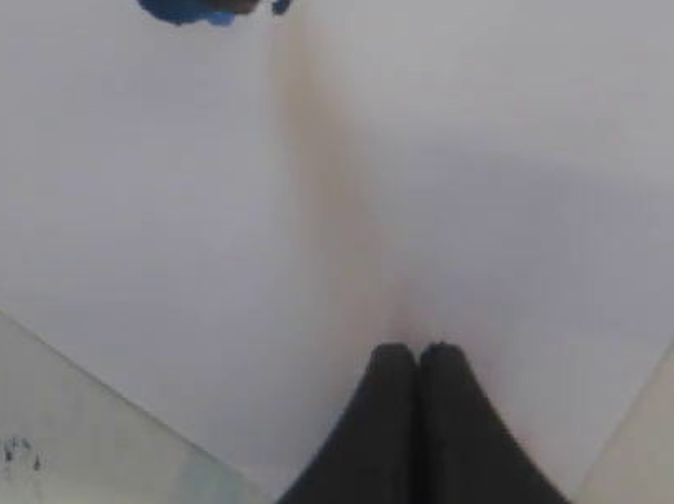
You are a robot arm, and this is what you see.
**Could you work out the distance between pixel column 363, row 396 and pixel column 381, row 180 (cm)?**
4.4

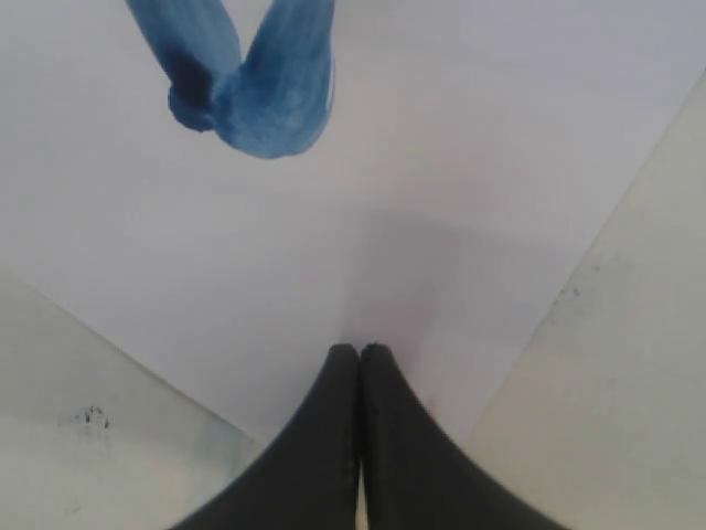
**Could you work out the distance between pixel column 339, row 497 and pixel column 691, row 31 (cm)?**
14.6

